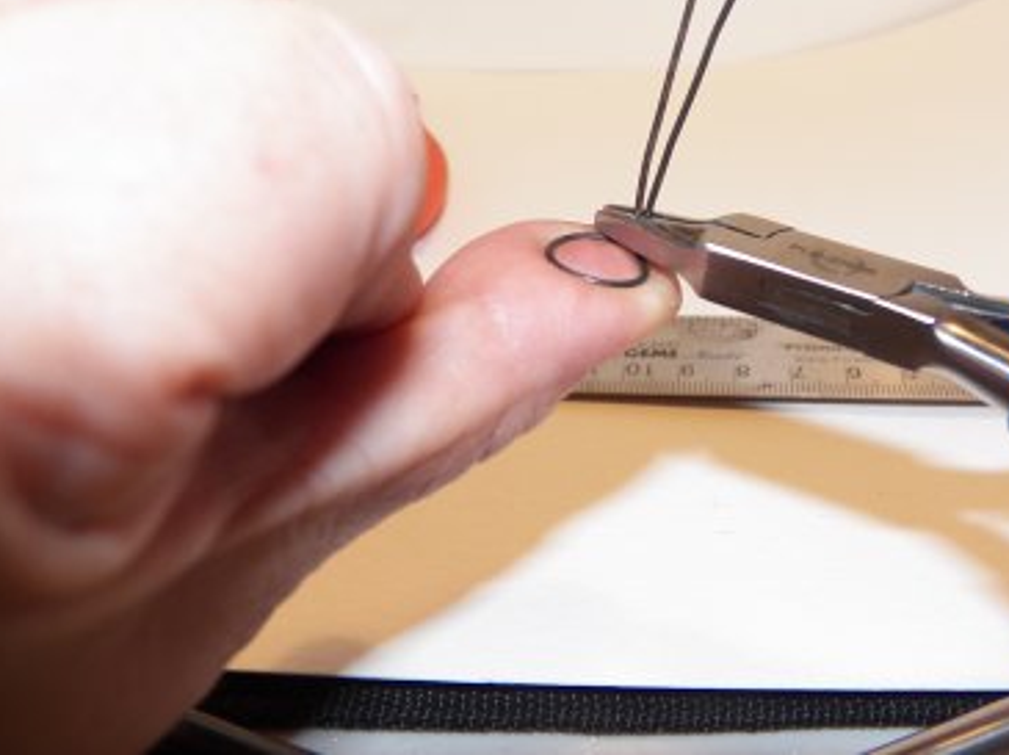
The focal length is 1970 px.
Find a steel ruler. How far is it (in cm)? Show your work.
Pixel: (758, 369)
Edge pixels: (595, 369), (977, 399)
Span in the image = √((977 - 595)² + (399 - 369)²) = 383 px
True span ≈ 6.2 cm
Depth = focal length · true span / span in the image = 1970 · 6.2 / 383 = 31.9 cm
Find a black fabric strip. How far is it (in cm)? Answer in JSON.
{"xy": [581, 706], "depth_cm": 26.3}
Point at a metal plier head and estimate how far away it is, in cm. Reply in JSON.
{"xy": [833, 294], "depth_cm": 25.6}
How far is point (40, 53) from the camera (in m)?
0.187
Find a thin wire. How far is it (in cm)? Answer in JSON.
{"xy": [673, 70], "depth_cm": 30.0}
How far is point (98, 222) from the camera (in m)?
0.180
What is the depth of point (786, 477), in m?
0.299
